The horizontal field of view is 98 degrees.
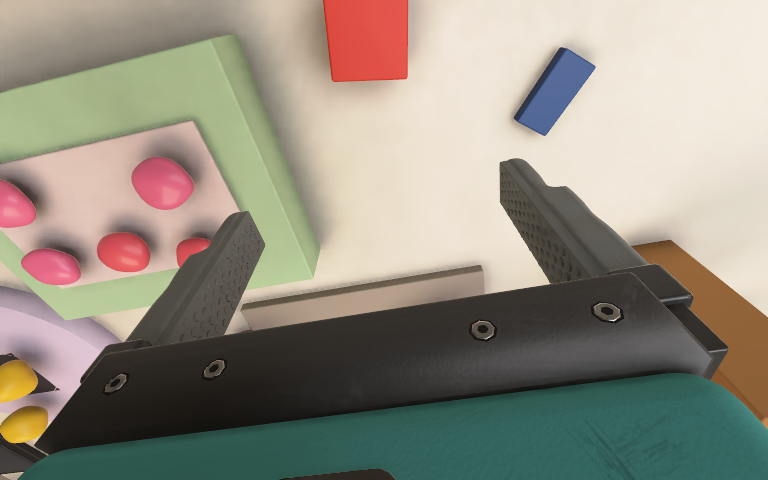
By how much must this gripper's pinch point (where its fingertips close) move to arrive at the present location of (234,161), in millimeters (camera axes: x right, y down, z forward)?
(-129, -55, 149)

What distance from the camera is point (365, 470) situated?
4.3cm

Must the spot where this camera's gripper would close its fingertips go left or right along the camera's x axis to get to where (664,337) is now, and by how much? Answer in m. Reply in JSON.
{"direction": "right", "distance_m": 0.047}

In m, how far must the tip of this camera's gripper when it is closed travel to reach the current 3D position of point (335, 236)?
0.28

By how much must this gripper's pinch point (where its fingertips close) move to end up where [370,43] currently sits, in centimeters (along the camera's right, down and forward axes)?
(-0.6, -13.1, 9.8)

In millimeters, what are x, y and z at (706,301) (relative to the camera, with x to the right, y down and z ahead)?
(334, 64, 348)

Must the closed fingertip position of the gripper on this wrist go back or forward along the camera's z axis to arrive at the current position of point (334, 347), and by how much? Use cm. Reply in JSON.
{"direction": "back", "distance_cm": 9.0}

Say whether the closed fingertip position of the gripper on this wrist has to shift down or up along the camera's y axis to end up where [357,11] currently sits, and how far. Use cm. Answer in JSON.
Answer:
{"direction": "up", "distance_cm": 14.7}

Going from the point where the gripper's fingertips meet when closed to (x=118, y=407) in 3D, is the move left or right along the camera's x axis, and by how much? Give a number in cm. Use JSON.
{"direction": "left", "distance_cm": 4.4}

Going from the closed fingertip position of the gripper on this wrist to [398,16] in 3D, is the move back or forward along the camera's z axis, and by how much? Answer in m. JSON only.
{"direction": "forward", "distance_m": 0.089}

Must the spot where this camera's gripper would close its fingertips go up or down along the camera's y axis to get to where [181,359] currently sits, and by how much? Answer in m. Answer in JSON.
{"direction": "down", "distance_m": 0.039}

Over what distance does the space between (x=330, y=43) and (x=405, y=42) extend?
0.183 ft

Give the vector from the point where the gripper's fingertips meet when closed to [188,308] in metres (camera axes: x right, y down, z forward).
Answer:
(-0.055, 0.036, -0.049)

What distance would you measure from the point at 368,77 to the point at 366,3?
0.05m

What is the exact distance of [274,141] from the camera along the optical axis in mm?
337

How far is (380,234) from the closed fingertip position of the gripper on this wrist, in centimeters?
26.8

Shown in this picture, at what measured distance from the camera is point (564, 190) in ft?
0.37

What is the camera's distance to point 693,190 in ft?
1.28

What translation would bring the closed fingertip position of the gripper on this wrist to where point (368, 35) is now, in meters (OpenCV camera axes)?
(-0.007, -0.135, 0.096)

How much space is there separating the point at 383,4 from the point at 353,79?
54 millimetres
